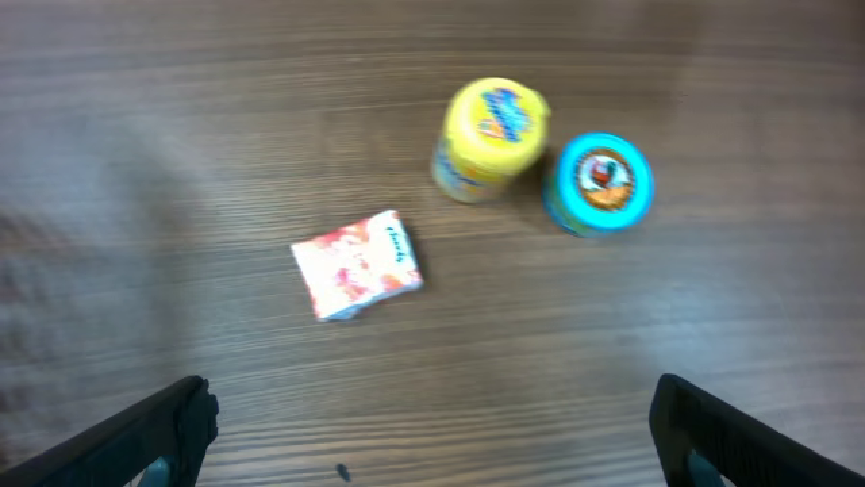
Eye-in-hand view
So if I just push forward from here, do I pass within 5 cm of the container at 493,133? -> Yes.
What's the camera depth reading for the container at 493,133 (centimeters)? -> 24.5 cm.
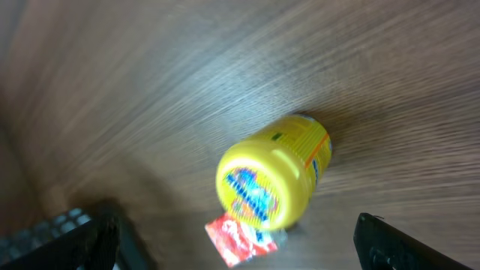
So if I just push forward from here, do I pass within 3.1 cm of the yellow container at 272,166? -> Yes.
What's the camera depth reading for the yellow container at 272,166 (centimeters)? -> 12.7 cm.
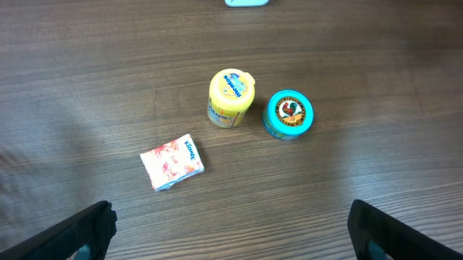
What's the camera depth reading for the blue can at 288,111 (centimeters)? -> 35.6 cm.
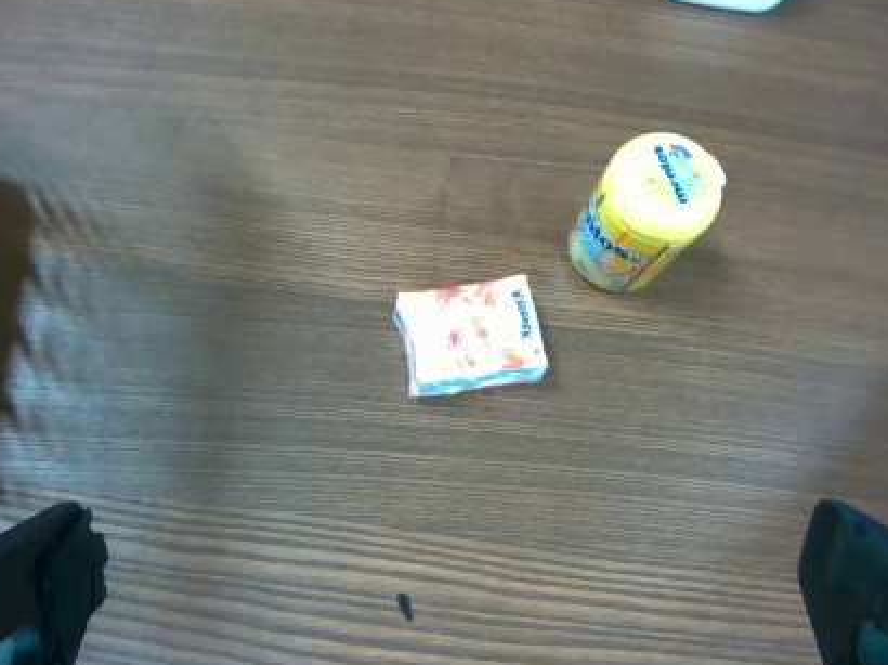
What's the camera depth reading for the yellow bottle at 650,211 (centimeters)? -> 33.4 cm.
